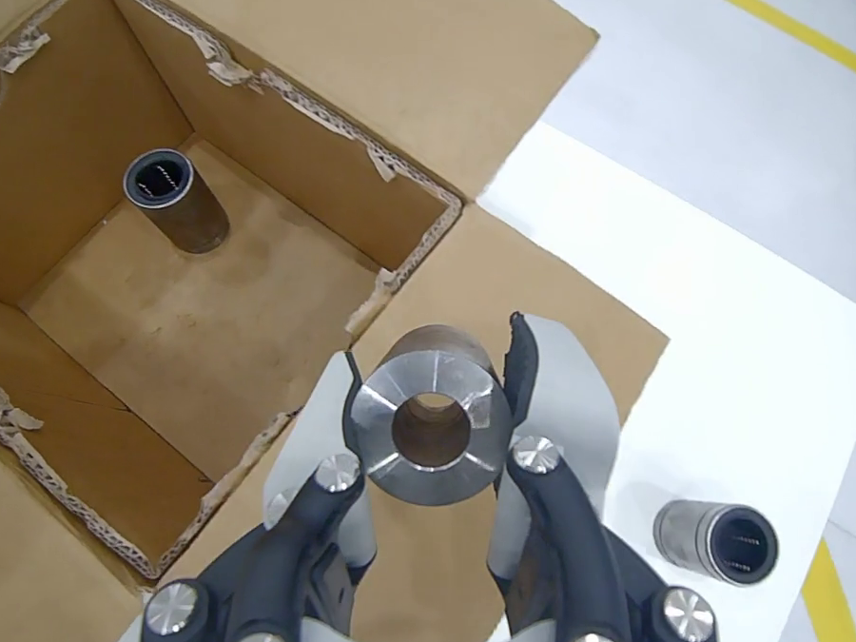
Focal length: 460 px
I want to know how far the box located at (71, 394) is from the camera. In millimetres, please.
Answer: around 294mm
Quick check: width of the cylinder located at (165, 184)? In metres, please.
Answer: around 0.048m
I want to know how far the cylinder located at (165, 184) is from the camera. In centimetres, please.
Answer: around 34.7cm
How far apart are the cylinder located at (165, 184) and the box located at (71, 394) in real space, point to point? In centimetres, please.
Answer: around 17.1cm
